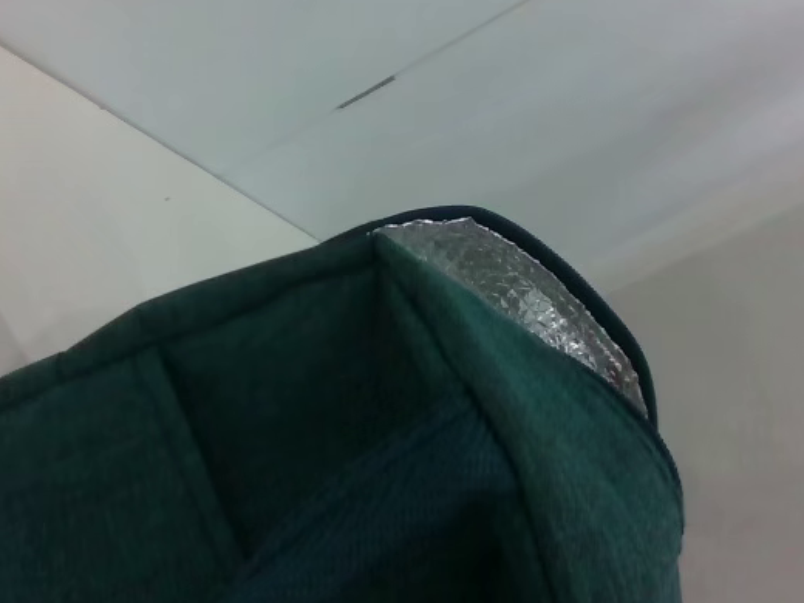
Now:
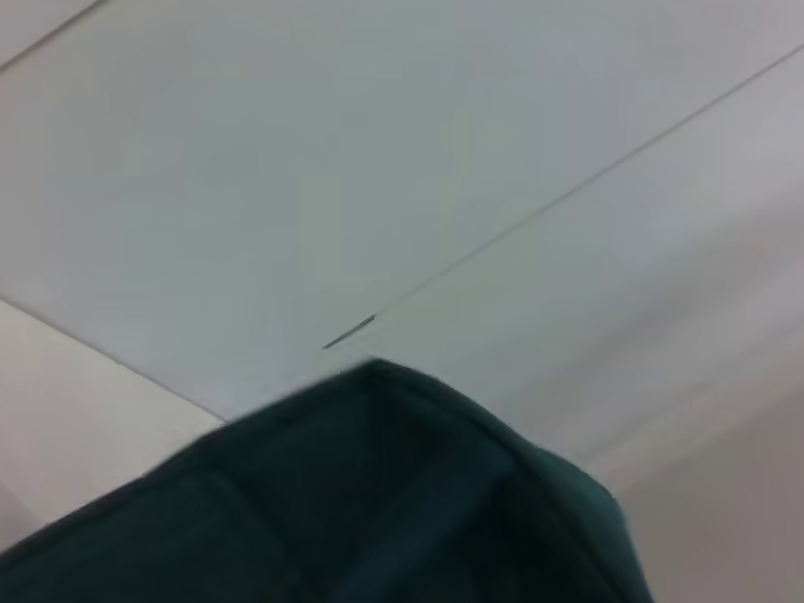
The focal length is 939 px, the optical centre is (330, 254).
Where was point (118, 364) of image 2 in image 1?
[101, 108]
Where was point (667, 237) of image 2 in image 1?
[738, 2]
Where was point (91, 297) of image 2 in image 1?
[64, 25]
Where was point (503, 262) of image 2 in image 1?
[548, 19]
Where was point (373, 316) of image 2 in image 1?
[393, 74]
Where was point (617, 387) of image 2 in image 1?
[650, 172]
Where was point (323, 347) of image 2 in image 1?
[336, 106]
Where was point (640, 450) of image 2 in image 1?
[662, 240]
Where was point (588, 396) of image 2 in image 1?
[618, 180]
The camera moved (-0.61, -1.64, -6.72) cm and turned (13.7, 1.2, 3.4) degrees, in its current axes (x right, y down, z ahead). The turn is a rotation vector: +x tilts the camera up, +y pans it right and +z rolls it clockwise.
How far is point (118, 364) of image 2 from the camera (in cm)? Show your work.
In image 1: (101, 108)
Lens distortion: small
With the camera's turn undone = (101, 108) rotated by (-13.7, -1.2, -3.4) degrees = (80, 348)
Shift in x = 80 - 118 = -38 px
Pixels from centre = 80 - 330 = -250 px
Depth = (focal length * move right - pixels from centre * move ahead) / shift = (939 * (-0.61) - (-250) * (-6.72)) / (-38) = (-572.79 - 1680) / (-38) = -2252.79 / (-38) = 59.3 cm
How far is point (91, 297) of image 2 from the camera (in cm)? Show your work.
In image 1: (64, 25)
Lens distortion: small
With the camera's turn undone = (64, 25) rotated by (-13.7, -1.2, -3.4) degrees = (44, 269)
Shift in x = 44 - 91 = -47 px
Pixels from centre = 44 - 330 = -286 px
Depth = (focal length * move right - pixels from centre * move ahead) / shift = (939 * (-0.61) - (-286) * (-6.72)) / (-47) = (-572.79 - 1921.92) / (-47) = -2494.71 / (-47) = 53.1 cm
